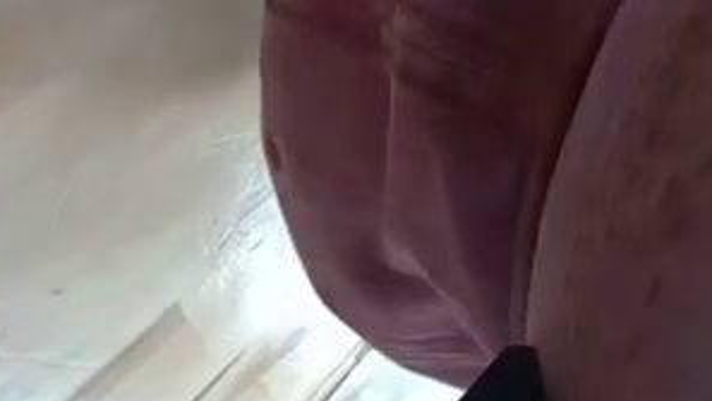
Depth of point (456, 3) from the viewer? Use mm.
That's 116 millimeters.
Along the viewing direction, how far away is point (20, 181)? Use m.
0.212 meters, roughly.
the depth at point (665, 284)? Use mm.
The camera is 71 millimeters from point (665, 284).
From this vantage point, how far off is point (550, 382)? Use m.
I'd say 0.087 meters.
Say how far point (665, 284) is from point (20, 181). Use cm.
roughly 18.0 centimeters
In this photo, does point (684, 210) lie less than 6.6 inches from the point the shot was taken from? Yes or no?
Yes.
